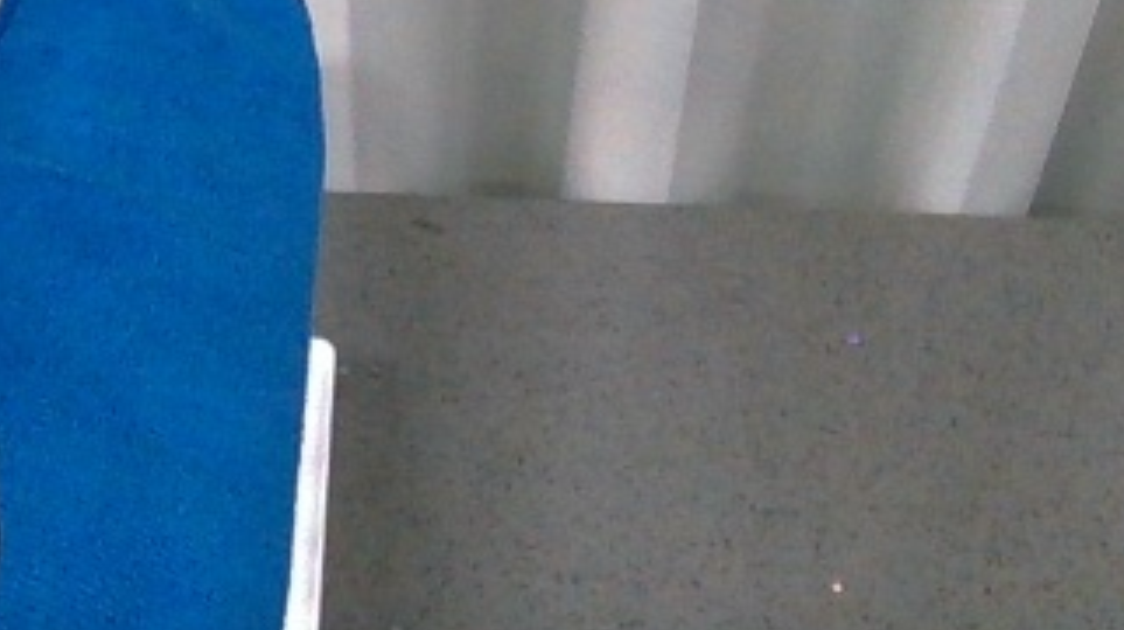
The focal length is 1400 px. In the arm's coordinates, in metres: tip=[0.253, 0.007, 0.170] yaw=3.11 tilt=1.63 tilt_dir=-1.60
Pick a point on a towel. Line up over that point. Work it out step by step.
Towel: pixel (96, 376)
Spot straight below the gripper: below the picture
Gap right in the picture ≈ -0.080 m
Gap up in the picture ≈ 0.184 m
Picture right, in the arm's axes = (cos(yaw), sin(yaw)) = (cos(3.11), sin(3.11)) = (-1.000, 0.032)
Picture up, in the arm's axes = (-sin(yaw), cos(yaw)) = (-0.032, -1.000)
Move = gap right × picture right + gap up × picture up = -0.080 × (-1.000, 0.032) + 0.184 × (-0.032, -1.000) = (0.074, -0.187) m
New position = tip + move = (0.253, 0.007) + (0.074, -0.187) = (0.327, -0.180) m
Distance to move = √(0.074² + (-0.187)²) = 0.201 m
Lined up to begin with (within 0.02 m)? 0.201 ≥ 0.02, so no
